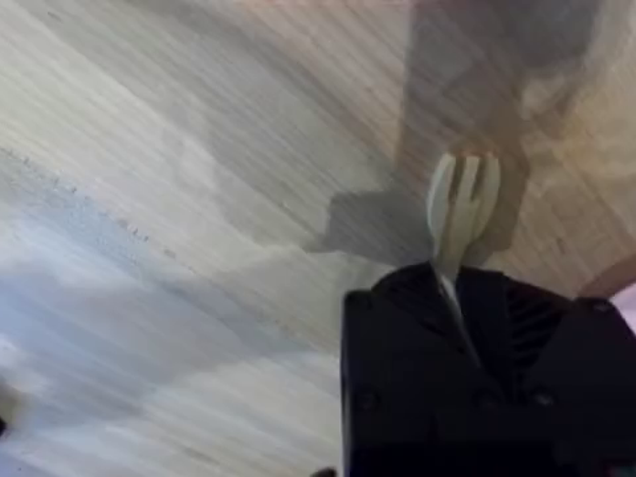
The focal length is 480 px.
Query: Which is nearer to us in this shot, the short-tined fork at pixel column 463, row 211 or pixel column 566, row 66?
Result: It looks like pixel column 566, row 66 is nearer.
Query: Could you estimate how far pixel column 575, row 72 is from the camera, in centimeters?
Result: About 16.0 cm from the camera.
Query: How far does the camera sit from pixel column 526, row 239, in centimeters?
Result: Depth: 19.9 cm.
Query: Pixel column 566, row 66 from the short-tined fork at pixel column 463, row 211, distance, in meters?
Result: Around 0.065 m, point to point.
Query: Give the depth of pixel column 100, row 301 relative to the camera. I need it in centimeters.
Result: Maybe 21.4 cm.
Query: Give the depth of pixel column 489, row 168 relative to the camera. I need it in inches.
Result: 7.2 in, roughly.
